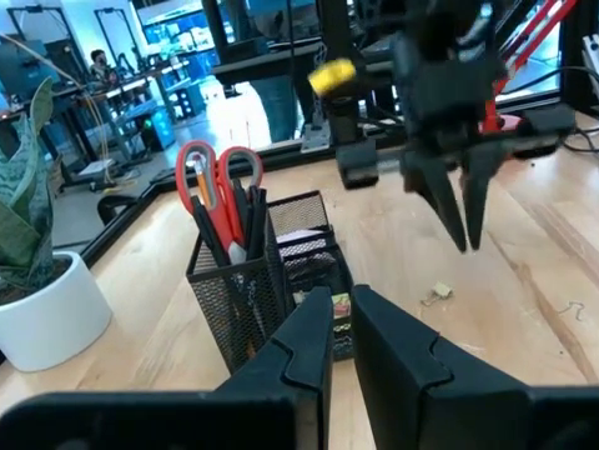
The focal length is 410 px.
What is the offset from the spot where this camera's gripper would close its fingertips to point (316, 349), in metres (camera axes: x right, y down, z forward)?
(-0.007, 0.001, -0.040)

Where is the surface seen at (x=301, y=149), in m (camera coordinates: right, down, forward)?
(0.003, -0.132, 0.709)

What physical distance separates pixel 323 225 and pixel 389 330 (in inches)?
13.76

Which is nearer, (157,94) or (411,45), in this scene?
(411,45)

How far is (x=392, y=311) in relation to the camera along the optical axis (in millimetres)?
86

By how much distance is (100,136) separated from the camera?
12.826 feet

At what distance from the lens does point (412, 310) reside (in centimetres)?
32.2

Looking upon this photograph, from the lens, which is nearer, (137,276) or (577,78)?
(137,276)

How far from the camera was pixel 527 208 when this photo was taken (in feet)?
1.355

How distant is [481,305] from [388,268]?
0.305 feet

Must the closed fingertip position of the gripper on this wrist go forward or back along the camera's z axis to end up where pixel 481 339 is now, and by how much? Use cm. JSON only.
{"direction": "forward", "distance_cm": 17.2}

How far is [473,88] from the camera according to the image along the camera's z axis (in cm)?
28.8

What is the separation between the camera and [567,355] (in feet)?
0.833

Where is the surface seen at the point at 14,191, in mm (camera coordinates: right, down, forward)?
(-246, -29, 346)

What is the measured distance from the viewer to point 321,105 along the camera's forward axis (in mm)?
672

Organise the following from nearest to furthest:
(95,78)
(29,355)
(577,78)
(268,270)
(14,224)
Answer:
(268,270) → (14,224) → (29,355) → (577,78) → (95,78)

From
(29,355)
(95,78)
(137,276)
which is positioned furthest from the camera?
(95,78)

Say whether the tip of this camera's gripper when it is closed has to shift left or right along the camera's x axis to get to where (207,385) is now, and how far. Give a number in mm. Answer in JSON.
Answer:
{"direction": "left", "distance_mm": 80}

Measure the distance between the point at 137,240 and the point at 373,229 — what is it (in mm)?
341

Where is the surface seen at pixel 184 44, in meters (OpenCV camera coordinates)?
(-1.250, -1.953, 4.376)

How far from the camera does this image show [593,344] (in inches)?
10.06

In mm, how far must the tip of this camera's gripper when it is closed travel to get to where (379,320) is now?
28

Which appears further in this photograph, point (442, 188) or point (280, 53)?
point (280, 53)

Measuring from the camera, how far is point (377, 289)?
1.171ft

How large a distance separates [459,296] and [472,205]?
0.074 metres

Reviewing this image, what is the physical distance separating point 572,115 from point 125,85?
4.446m

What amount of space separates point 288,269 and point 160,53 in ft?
15.083
